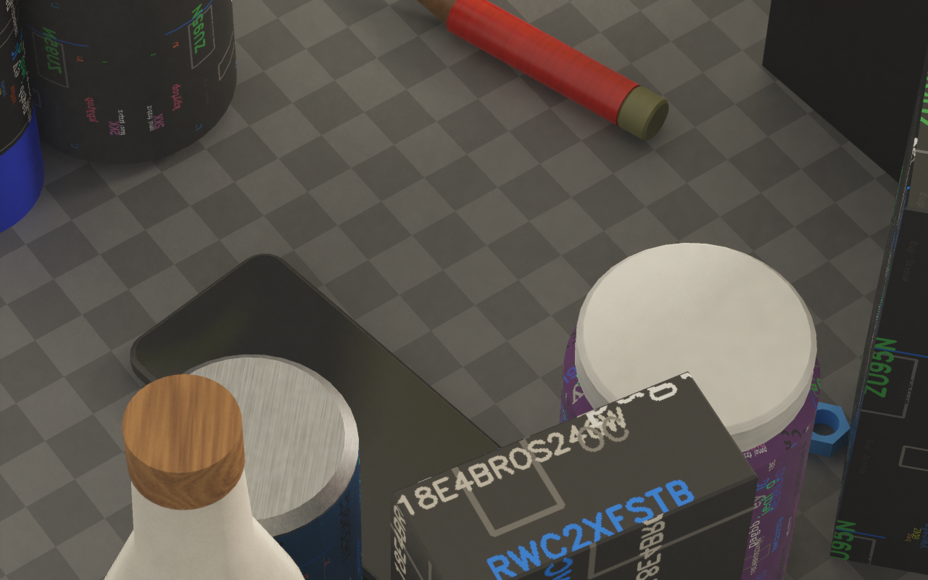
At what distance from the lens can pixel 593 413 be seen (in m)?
0.810

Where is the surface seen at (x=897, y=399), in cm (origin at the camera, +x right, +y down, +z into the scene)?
(13.4, 3.4, 91.7)

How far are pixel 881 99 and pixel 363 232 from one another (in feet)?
0.634

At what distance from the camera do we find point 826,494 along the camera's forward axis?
3.314 feet

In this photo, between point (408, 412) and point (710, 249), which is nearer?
point (710, 249)

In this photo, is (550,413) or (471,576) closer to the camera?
(471,576)

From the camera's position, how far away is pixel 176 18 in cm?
103.5

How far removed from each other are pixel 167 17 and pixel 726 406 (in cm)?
27.4

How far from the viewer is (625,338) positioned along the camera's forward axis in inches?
34.79

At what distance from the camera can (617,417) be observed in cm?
80.9

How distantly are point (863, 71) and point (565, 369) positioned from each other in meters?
0.230

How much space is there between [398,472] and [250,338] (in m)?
0.076

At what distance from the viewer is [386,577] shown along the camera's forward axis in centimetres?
97.8

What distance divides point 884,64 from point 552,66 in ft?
0.412

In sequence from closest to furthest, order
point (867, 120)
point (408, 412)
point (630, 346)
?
point (630, 346), point (408, 412), point (867, 120)

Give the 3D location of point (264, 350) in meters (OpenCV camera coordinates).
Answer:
(-0.069, 0.021, 1.033)

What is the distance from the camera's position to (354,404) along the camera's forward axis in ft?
3.345

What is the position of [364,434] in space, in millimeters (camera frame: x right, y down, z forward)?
(-34, 49, 1012)

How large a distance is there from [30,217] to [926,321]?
35.5 centimetres

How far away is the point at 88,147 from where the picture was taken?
1079 mm

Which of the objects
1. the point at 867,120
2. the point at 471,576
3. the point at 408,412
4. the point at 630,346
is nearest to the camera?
the point at 471,576

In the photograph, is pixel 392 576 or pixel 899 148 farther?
pixel 899 148

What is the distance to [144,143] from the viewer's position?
107.8 centimetres
